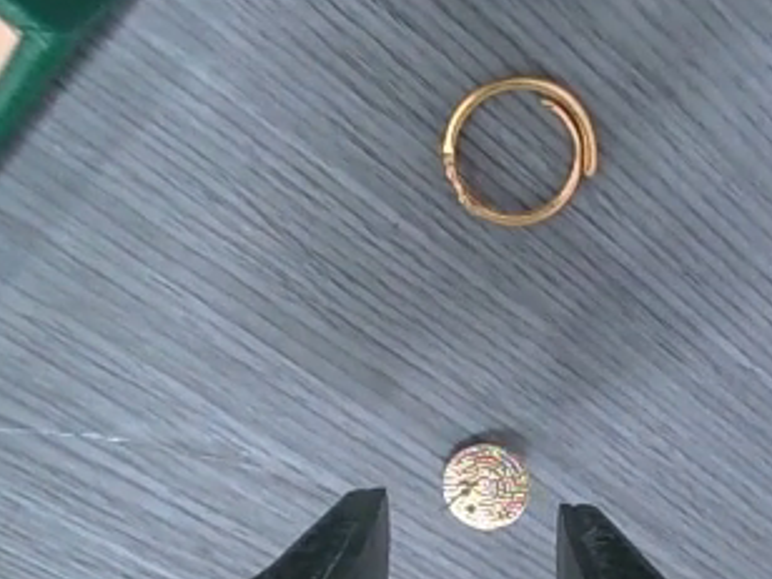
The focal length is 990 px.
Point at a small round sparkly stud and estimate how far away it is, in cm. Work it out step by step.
Location: (485, 479)
Opposite edges: (486, 442), (486, 530)
Size in the image = 530 - 442 = 88 px
Physical size ~ 1.6 cm
Depth = focal length * physical size / size in the image = 990 * 1.6 / 88 = 18.0 cm
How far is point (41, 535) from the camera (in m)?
0.180
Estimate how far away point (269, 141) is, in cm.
13.9
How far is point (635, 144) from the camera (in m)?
0.141
